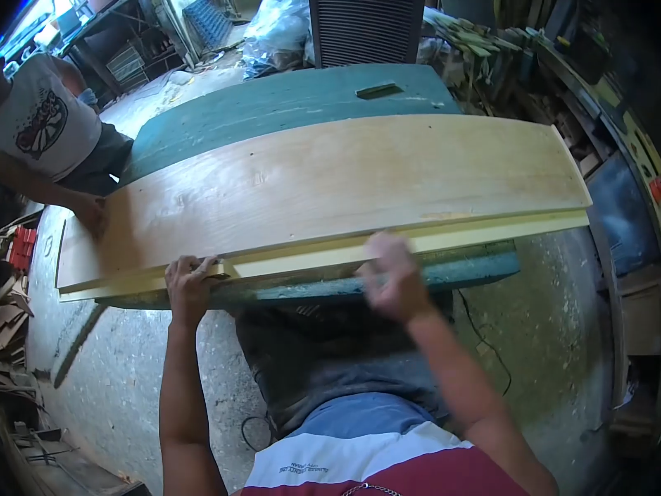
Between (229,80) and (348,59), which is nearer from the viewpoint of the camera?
(348,59)

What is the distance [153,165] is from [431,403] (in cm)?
105.4

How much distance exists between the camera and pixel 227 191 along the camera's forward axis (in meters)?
0.542

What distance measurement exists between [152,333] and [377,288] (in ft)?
4.754

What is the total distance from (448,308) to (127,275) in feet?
2.824

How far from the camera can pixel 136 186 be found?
57.6 centimetres

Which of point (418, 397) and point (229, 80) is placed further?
point (229, 80)

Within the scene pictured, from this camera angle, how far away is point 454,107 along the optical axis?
2.160ft

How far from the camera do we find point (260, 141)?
56.7 cm

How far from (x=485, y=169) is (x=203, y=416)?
2.569 feet

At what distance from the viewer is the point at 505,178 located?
1.593 feet

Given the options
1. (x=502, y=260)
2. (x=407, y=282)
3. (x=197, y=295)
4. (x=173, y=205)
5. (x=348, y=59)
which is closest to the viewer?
(x=407, y=282)

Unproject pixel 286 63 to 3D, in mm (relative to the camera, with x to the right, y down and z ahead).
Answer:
(-364, -1624, 1771)

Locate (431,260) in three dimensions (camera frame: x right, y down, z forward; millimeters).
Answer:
(215, 24, 507)

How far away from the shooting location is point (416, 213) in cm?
48.6

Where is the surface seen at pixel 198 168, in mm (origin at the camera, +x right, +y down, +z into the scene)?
(-338, -209, 566)

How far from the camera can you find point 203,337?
112.6cm

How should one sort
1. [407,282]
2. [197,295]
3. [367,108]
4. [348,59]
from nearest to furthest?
[407,282]
[197,295]
[367,108]
[348,59]

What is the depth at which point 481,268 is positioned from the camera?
483mm

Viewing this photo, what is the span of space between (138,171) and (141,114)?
1752 mm

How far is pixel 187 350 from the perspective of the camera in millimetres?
376

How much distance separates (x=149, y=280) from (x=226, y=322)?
71.8 cm

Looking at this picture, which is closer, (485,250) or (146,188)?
(485,250)
